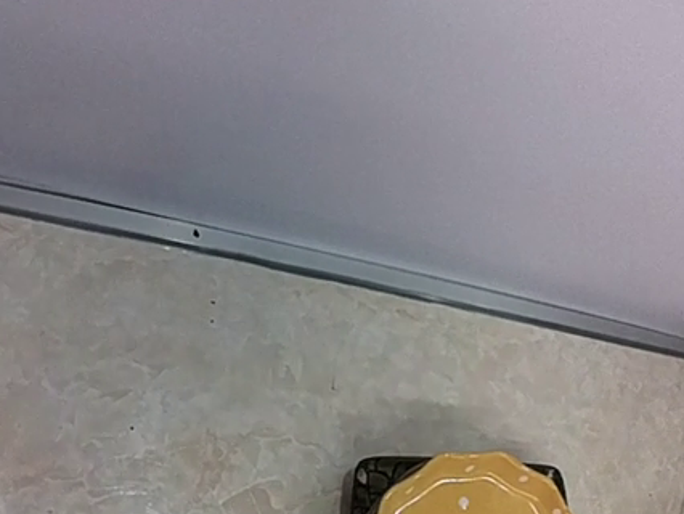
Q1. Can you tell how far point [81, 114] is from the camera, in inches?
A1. Estimated at 14.9 in.

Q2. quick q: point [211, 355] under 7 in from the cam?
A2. nope

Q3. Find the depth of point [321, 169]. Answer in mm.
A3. 425 mm from the camera.

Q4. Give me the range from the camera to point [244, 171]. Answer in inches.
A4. Depth: 16.8 in.

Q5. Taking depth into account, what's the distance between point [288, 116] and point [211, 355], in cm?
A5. Roughly 17.9 cm.

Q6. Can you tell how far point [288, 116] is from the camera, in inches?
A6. The camera is 15.0 in from point [288, 116].

